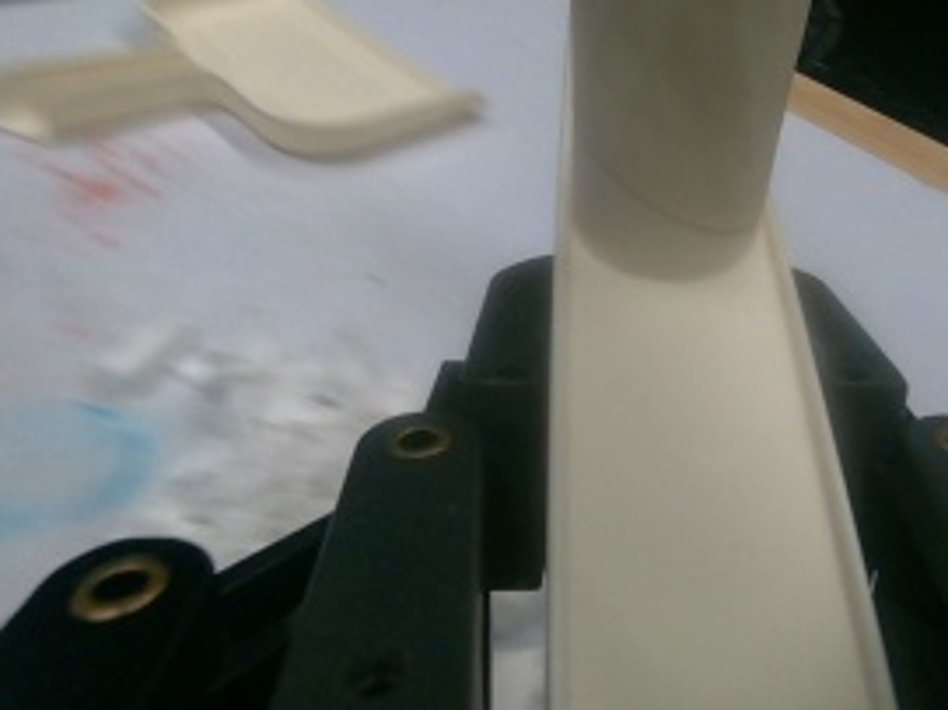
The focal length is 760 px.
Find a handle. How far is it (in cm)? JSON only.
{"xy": [47, 99], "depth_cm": 30.2}
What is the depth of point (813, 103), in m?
0.493
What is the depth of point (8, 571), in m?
0.184
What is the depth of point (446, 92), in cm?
38.4
